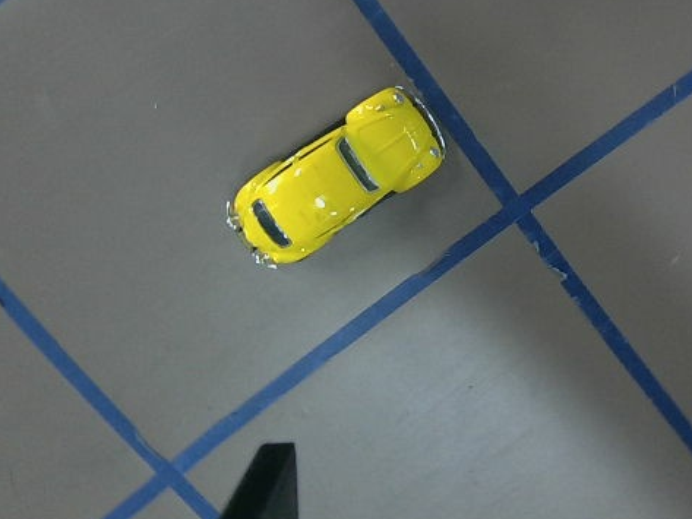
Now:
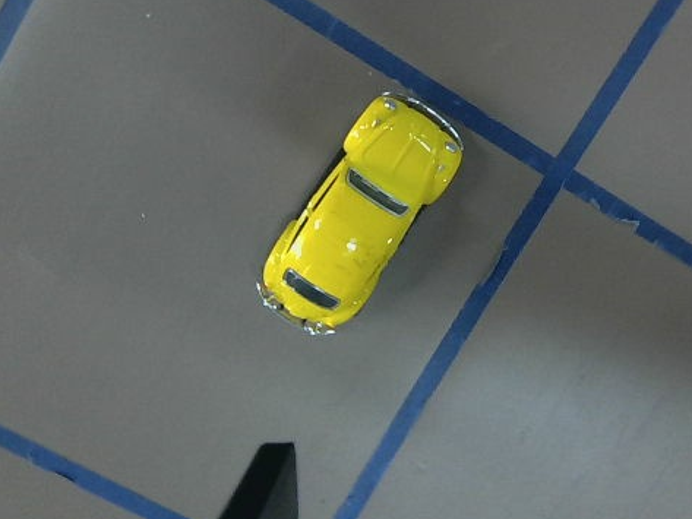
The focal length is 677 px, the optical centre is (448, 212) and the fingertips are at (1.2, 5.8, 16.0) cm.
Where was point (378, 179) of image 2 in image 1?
[363, 154]
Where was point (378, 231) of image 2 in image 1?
[346, 197]
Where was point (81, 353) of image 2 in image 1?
[54, 202]
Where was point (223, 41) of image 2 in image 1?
out of view
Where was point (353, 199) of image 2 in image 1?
[335, 163]
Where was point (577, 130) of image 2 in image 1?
[545, 179]
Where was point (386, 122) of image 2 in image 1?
[389, 110]
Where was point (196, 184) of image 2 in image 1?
[210, 100]
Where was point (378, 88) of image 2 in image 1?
[393, 80]
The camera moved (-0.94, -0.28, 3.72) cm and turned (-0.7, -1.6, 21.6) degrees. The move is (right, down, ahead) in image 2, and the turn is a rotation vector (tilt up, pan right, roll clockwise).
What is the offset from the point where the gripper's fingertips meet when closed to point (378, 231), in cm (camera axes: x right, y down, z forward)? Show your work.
Same point in image 1: (346, 197)
Lens distortion: small, but the shift is too small to rely on once the turn is undone
Estimated depth: about 27.7 cm
Right of the camera = (x - centre x) * depth / focal length = (378 - 448) * 27.7 / 677 = -2.9 cm
Down from the camera = (y - centre y) * depth / focal length = (231 - 212) * 27.7 / 677 = 0.8 cm
From the fingertips = (right, down, depth) - fingertips = (-2.9, 0.8, 27.7) - (1.2, 5.8, 16.0) = (-4.1, -5.0, 11.7) cm
Between the fingers? no
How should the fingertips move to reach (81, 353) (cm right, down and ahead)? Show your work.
Same point in image 1: (54, 202)
Lens distortion: small, but the shift is too small to rely on once the turn is undone
Estimated depth: about 30.2 cm
Right of the camera = (x - centre x) * depth / focal length = (81 - 448) * 30.2 / 677 = -16.4 cm
Down from the camera = (y - centre y) * depth / focal length = (353 - 212) * 30.2 / 677 = 6.3 cm
From the fingertips = (right, down, depth) - fingertips = (-16.4, 6.3, 30.2) - (1.2, 5.8, 16.0) = (-17.6, 0.5, 14.2) cm
Between the fingers? no
